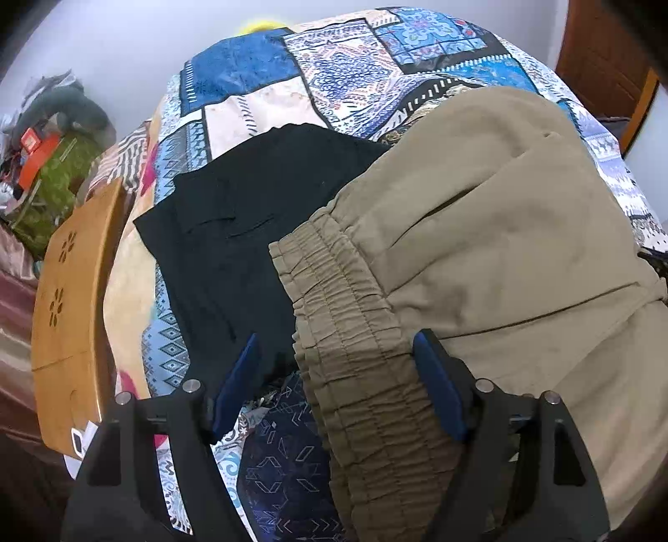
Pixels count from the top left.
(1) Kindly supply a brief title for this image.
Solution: Robotic Grippers Beside Clothing on Patchwork Fabric
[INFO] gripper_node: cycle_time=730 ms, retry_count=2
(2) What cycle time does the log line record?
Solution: 730 ms
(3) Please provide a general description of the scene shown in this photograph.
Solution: Two garments, one black and one tan, lie on a surface covered with a patchwork-patterned fabric. Dark gripper fingers with blue pads reach in from the lower edge. A wooden object with dark cut-out marks stands at the left, near a pile of assorted items.
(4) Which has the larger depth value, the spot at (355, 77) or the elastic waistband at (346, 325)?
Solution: Looking at the spot at (355, 77) and the elastic waistband at (346, 325), the one further back is the spot at (355, 77).
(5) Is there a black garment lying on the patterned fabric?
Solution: Yes, there is.
